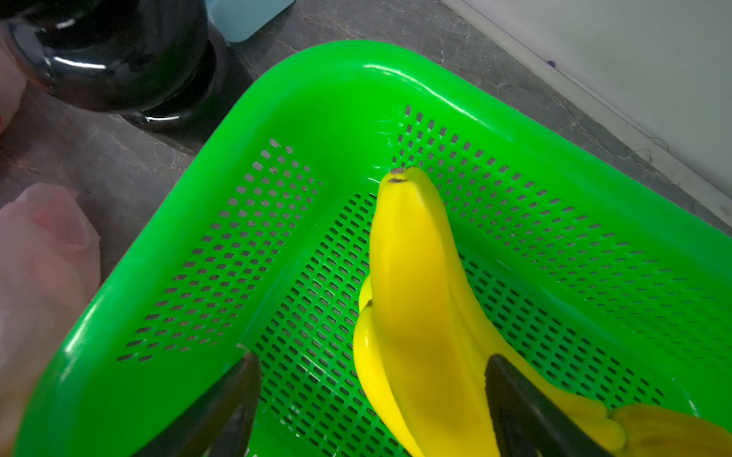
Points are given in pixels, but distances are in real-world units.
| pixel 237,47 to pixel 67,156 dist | 178mm |
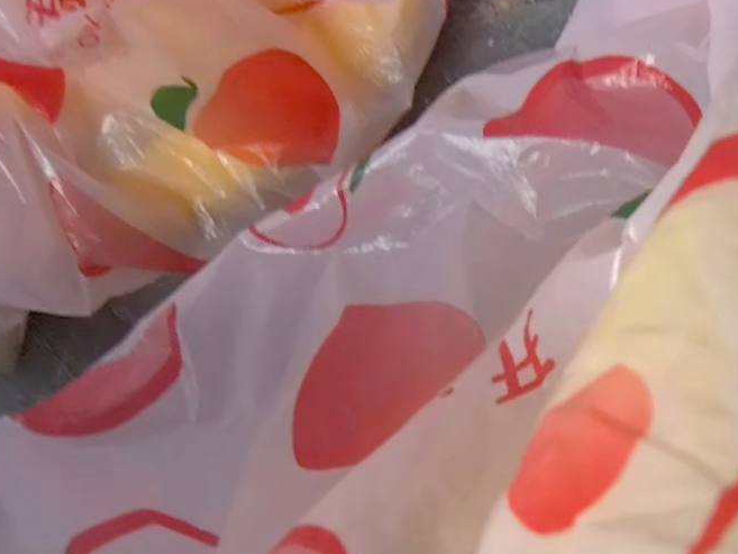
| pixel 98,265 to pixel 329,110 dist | 110mm |
